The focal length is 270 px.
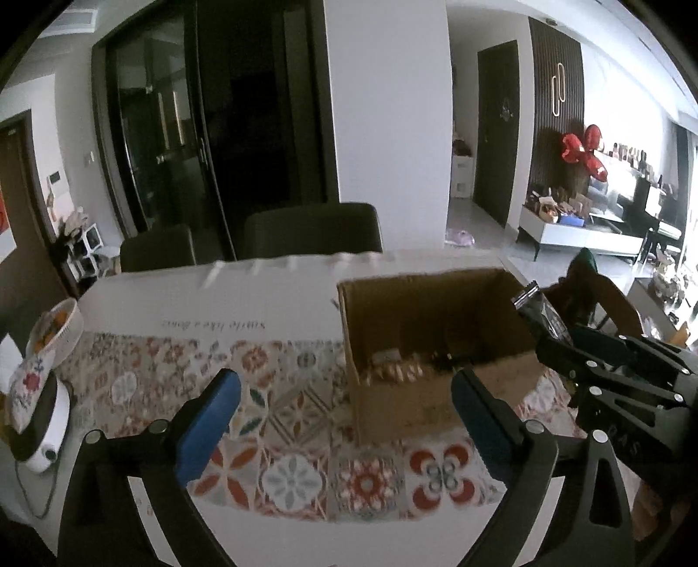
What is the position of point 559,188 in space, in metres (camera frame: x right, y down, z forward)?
(1.973, -1.000, 1.740)

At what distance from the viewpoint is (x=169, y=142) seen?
3.770ft

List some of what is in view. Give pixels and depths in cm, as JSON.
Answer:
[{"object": "cardboard box", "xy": [436, 348], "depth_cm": 39.3}]

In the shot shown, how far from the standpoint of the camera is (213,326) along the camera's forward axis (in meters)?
0.48

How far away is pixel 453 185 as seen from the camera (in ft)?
10.13

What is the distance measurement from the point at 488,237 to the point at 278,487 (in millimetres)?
2640

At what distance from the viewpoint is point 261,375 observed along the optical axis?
391 mm

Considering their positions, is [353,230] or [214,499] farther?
[353,230]

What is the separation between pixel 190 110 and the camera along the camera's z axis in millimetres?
1029

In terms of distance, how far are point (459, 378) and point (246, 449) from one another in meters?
0.31

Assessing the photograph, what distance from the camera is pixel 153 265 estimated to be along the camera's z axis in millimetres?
710

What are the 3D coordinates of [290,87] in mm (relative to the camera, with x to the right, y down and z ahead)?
(-288, -1094, 1070)

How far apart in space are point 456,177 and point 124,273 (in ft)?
11.49

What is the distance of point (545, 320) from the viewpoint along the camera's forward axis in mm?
136

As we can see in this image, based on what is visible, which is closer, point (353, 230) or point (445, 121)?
point (353, 230)

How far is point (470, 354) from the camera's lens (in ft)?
1.23

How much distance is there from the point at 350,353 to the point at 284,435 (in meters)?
0.18

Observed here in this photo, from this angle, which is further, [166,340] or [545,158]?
[545,158]
